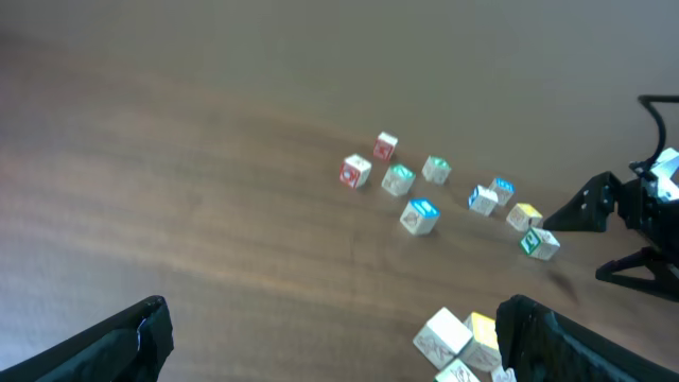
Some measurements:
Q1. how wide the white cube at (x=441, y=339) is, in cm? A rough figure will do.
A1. 4 centimeters

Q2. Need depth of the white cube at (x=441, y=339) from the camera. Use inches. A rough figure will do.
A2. 10 inches

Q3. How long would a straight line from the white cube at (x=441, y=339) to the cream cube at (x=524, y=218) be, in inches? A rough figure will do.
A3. 12 inches

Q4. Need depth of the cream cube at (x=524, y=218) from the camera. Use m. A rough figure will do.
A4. 0.50 meters

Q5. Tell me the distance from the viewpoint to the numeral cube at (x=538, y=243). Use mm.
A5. 446 millimeters

